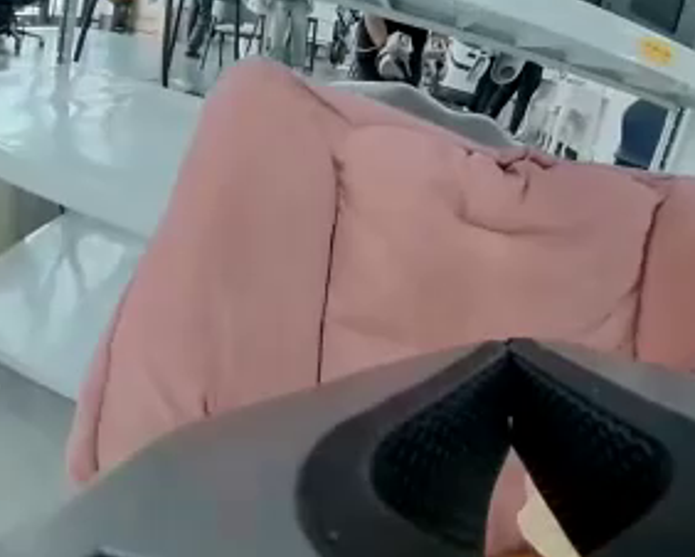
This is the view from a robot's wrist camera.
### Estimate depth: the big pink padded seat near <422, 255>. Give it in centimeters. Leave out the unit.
33.9

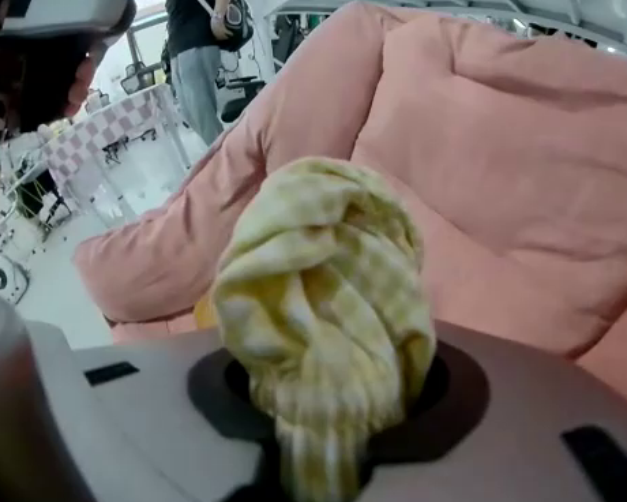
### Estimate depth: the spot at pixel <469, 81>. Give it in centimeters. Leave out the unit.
10.7

